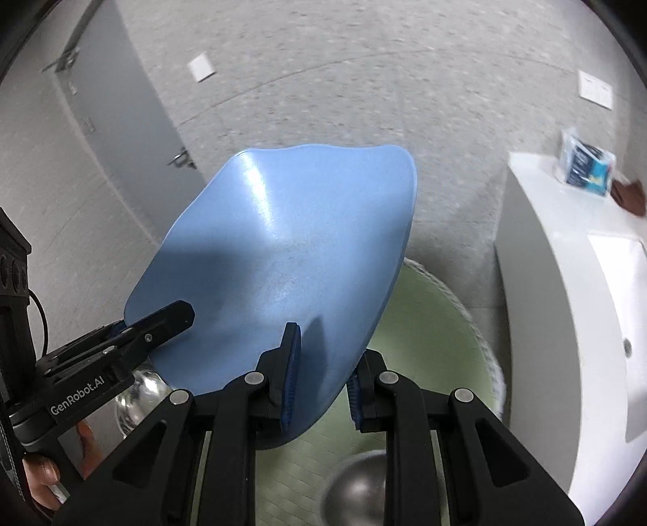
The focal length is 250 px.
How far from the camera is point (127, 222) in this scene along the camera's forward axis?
4.940ft

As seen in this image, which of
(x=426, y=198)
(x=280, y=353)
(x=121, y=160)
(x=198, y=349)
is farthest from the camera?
(x=121, y=160)

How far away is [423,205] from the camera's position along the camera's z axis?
753mm

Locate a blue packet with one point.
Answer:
(582, 166)

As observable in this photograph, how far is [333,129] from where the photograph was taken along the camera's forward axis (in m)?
0.652

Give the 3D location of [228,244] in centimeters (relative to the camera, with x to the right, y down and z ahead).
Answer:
(-7.0, -1.7, 19.0)

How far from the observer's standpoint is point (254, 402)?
6.7 centimetres

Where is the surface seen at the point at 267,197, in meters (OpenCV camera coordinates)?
(-0.041, -0.055, 0.195)

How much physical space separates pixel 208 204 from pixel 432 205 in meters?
0.734

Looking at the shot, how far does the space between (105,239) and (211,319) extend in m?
1.881

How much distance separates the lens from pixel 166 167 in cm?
116.7

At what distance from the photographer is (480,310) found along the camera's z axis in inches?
42.29

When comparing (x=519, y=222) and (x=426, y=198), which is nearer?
(x=519, y=222)

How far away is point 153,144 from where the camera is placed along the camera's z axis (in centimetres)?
104.7

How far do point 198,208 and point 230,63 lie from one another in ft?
2.220

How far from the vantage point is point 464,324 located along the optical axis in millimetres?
245

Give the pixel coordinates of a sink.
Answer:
[632, 303]

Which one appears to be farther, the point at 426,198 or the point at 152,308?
the point at 426,198

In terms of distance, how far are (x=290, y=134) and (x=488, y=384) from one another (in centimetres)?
77.9
